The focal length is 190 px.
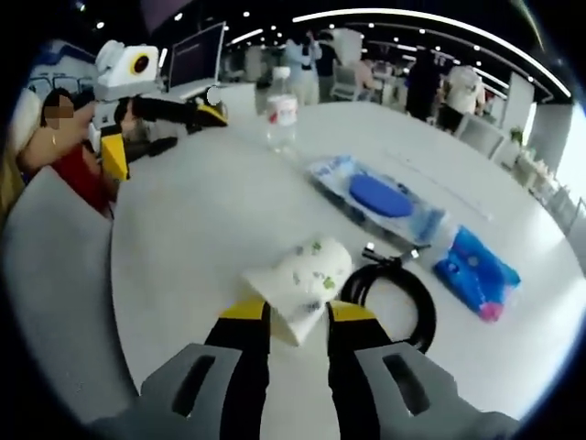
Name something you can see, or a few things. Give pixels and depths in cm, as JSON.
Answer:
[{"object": "paper cup", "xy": [301, 282], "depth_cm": 12.4}, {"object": "white table", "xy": [184, 238], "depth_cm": 21.8}]

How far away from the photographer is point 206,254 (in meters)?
0.203

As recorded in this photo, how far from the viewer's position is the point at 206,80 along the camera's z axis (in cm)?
48.2

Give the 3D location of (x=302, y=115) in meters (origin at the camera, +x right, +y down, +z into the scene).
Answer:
(0.020, -0.341, 0.599)

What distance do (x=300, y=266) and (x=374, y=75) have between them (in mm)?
3560

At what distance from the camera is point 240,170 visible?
0.334 m

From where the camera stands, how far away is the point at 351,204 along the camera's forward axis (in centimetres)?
24.2

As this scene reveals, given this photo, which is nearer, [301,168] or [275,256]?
[275,256]

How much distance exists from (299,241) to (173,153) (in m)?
0.425

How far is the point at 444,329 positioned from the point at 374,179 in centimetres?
24.5

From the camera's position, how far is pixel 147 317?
13.7 centimetres

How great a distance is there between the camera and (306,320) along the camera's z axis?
115mm

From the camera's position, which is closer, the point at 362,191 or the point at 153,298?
the point at 153,298

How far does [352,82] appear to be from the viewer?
2.235 meters

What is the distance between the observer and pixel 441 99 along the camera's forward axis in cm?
157.5

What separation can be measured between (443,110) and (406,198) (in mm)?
2541

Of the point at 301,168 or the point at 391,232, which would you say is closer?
the point at 391,232

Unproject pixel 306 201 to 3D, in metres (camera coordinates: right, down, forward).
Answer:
(0.013, -0.021, 0.270)
